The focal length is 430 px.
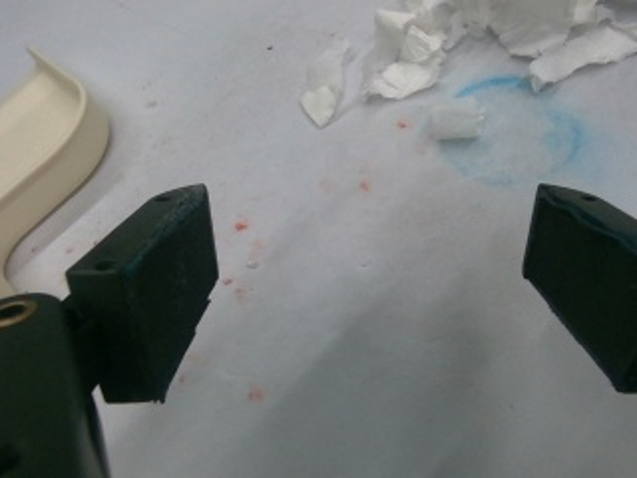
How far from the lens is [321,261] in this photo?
139 mm

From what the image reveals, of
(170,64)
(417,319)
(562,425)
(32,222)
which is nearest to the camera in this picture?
(562,425)

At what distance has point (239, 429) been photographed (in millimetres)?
120

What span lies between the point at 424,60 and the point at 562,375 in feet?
0.411

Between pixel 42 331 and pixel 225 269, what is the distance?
3.16 inches

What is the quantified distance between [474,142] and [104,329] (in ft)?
0.406

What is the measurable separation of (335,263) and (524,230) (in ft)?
0.191

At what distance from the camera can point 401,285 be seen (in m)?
0.127

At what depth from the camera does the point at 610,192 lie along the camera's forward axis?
0.403 feet

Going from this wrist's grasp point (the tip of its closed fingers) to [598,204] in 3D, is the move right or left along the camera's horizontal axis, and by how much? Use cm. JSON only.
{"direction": "right", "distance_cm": 4.3}

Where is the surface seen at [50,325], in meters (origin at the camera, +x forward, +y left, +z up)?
(0.069, 0.041, -0.013)

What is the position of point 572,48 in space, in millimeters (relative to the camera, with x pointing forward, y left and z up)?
(150, -92, 69)

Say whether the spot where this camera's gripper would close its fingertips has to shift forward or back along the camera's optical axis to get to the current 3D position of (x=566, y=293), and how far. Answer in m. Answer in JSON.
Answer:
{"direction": "back", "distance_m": 0.024}

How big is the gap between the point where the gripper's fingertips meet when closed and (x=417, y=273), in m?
0.031

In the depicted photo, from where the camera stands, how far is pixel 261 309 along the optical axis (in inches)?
5.36

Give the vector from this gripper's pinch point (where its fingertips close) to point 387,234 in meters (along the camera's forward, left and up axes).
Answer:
(0.030, -0.010, -0.003)

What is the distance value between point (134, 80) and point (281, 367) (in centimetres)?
16.9

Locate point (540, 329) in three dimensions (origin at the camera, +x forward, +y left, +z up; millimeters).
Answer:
(110, -59, -24)

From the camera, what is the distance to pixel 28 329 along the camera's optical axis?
2.69 inches

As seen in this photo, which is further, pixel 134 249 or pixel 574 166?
pixel 574 166

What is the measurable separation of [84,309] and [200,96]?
0.479 feet

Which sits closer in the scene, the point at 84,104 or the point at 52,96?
the point at 84,104

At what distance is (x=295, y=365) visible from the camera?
0.407 ft

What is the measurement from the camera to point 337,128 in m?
0.166

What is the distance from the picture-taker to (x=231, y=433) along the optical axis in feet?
0.393

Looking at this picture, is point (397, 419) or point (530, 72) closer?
point (397, 419)

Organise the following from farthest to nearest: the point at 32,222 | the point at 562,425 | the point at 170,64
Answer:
the point at 170,64, the point at 32,222, the point at 562,425
